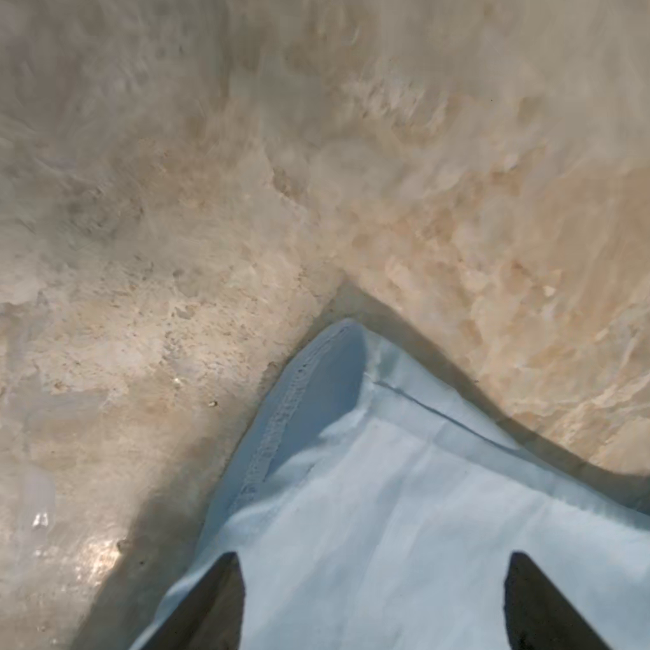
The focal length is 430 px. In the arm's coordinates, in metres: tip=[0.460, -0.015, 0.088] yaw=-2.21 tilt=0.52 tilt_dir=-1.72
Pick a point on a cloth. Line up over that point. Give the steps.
Cloth: pixel (379, 500)
Spot straight below the gripper: (298, 460)
Offset right in the image ≈ 0.035 m
Offset up in the image ≈ -0.031 m
Image right, in the arm's axes = (cos(yaw), sin(yaw)) = (cos(-2.21), sin(-2.21)) = (-0.597, -0.803)
Image up, in the arm's axes = (-sin(yaw), cos(yaw)) = (0.803, -0.597)
Move = offset right · image right + offset up · image up = 0.035 · (-0.597, -0.803) + (-0.031) · (0.803, -0.597) = (-0.046, -0.010) m
Target = tip + move = (0.460, -0.015) + (-0.046, -0.010) = (0.414, -0.025) m
Length of the move = √((-0.046)² + (-0.010)²) = 0.047 m
Lined up to begin with (within 0.02 m)? 0.047 ≥ 0.02, so no
